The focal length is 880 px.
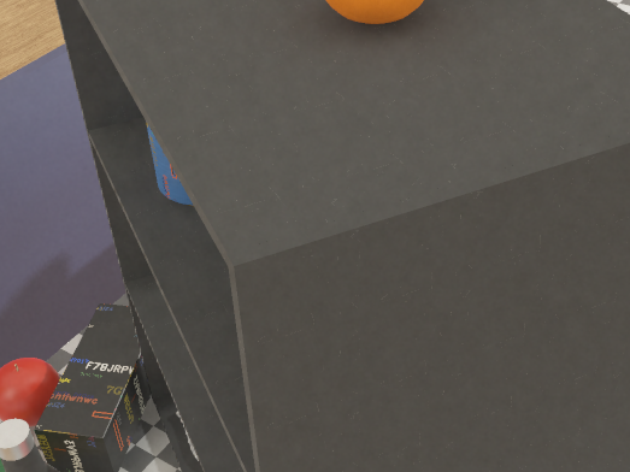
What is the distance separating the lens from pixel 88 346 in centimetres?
101.3

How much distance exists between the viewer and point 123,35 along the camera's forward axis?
0.530 meters

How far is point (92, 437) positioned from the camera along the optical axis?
915 millimetres

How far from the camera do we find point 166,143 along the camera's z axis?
44.0cm

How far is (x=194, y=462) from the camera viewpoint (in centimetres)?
96.0

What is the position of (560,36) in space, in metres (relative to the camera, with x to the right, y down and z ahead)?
(0.144, -0.117, 0.514)

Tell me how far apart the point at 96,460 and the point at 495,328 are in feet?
1.983

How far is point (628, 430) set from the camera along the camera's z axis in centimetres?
62.0

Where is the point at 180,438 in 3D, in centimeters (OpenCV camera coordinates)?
(-15.2, 22.8, 98.6)

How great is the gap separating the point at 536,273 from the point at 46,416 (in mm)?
647

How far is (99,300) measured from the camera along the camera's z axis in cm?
147.3

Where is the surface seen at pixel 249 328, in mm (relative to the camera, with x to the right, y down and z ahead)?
(-29, 41, 394)

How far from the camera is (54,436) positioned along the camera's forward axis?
36.47 inches

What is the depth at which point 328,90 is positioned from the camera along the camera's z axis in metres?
0.475
